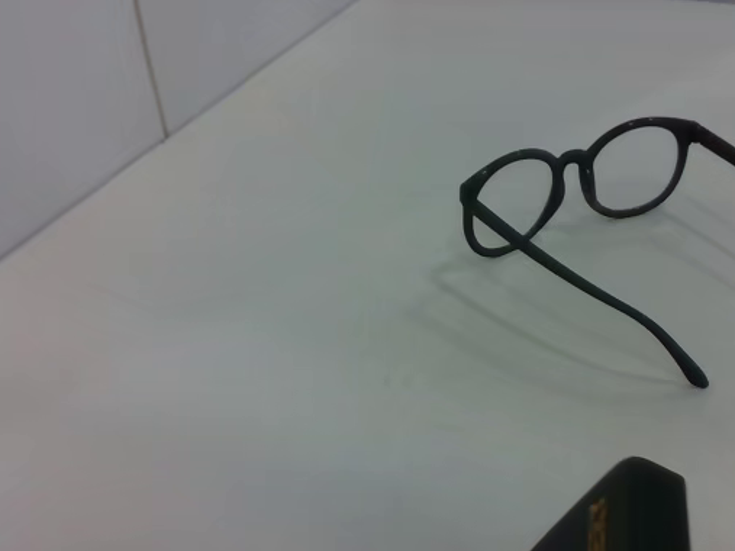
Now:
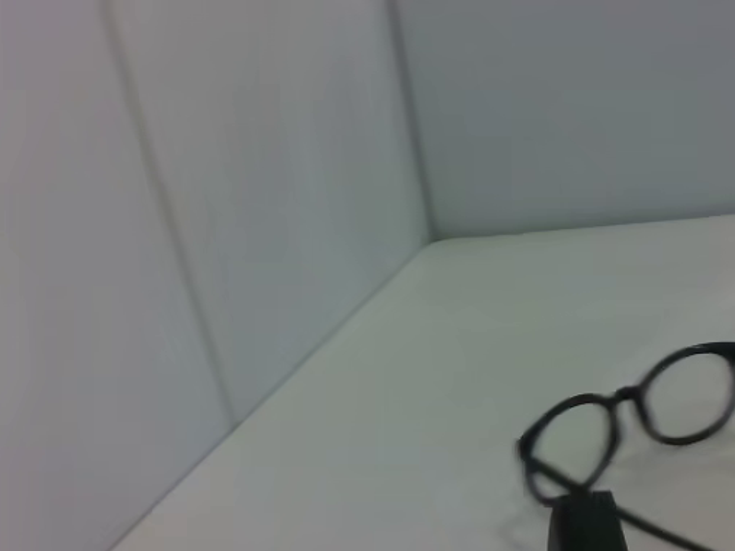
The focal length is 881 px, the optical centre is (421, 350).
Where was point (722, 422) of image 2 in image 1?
[660, 201]
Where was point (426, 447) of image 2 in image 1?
[366, 185]
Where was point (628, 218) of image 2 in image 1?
out of view
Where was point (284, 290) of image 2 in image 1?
out of view
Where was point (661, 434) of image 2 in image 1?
[599, 204]
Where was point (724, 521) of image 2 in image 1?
[646, 290]
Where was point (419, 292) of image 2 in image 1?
[372, 24]
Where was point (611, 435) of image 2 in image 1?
[551, 197]
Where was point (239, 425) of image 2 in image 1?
[170, 136]
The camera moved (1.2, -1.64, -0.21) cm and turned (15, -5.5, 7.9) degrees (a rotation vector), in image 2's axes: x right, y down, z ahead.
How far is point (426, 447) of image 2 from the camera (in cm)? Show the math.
Match in image 1: (366, 185)
Lens distortion: small
With the camera's turn undone = (366, 185) rotated by (-15, 5.5, -7.9) degrees = (445, 420)
Disparity in y = 420 - 447 = -27 px
Pixels from centre = 420 - 350 = 70 px
Depth = (focal length · move down - pixels from centre · move ahead) / disparity = (881 · (-1.64) - 70 · (-0.21)) / (-27) = (-1444.84 - (-14.7)) / (-27) = -1430.14 / (-27) = 53.0 cm
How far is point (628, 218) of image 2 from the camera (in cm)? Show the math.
Match in image 1: out of view, so can't triangulate
Depth by eye ≈ 85.9 cm
